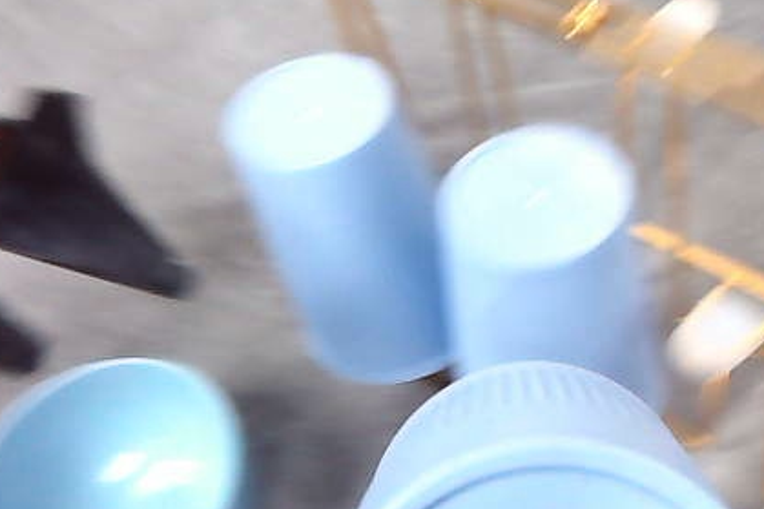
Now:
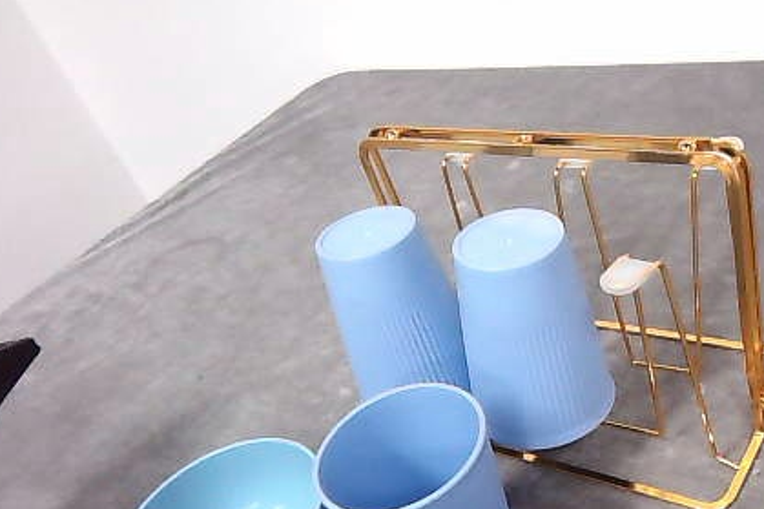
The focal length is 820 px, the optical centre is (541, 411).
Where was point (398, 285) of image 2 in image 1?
[359, 214]
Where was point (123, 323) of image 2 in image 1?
[10, 75]
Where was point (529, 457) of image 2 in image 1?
hidden
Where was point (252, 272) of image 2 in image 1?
[184, 27]
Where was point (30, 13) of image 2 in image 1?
out of view
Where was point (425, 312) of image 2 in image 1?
[399, 254]
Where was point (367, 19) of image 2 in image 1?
out of view
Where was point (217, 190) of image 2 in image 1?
out of view
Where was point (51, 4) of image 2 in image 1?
out of view
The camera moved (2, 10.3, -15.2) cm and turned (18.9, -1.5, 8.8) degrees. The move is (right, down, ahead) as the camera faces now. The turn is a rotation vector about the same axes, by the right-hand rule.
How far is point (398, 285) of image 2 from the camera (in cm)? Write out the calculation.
Match in image 1: (359, 214)
Lens distortion: small
Without the rotation = (359, 214) rotated by (-18.9, 1.5, -8.8) degrees = (378, 515)
Shift in y = 515 - 285 = 230 px
Pixels from centre = 515 - 411 = 104 px
Depth = (focal length * move down - pixels from centre * move ahead) / shift = (820 * 10.3 - 104 * (-15.2)) / 230 = (8446 - (-1580.8)) / 230 = 10026.8 / 230 = 43.6 cm
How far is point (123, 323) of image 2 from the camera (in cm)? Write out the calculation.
Match in image 1: (10, 75)
Lens distortion: small
Without the rotation = (10, 75) rotated by (-18.9, 1.5, -8.8) degrees = (48, 440)
Shift in y = 440 - 323 = 117 px
Pixels from centre = 440 - 411 = 29 px
Depth = (focal length * move down - pixels from centre * move ahead) / shift = (820 * 10.3 - 29 * (-15.2)) / 117 = (8446 - (-440.8)) / 117 = 8886.8 / 117 = 76.0 cm
